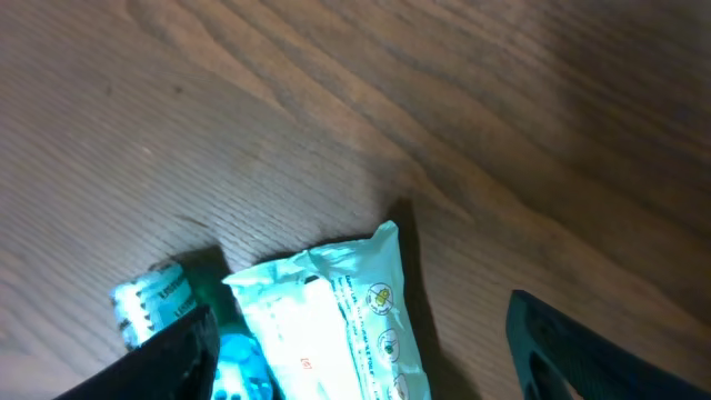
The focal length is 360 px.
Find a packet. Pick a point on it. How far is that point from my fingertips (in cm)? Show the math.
Where the fingertips would meet: pixel (351, 330), depth ≈ 9.5 cm
Packet: pixel (319, 298), depth ≈ 15.2 cm
Ahead = object depth − fingertip depth = 15.2 − 9.5 = 5.7 cm
Right of the fingertips ≈ -1.4 cm
Down from the fingertips ≈ 0.7 cm
Total distance = √(ahead² + right² + down²) = √(5.7² + (-1.4)² + 0.7²) = 5.9 cm
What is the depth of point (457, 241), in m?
0.178
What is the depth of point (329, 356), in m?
0.150
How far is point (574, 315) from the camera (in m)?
0.175
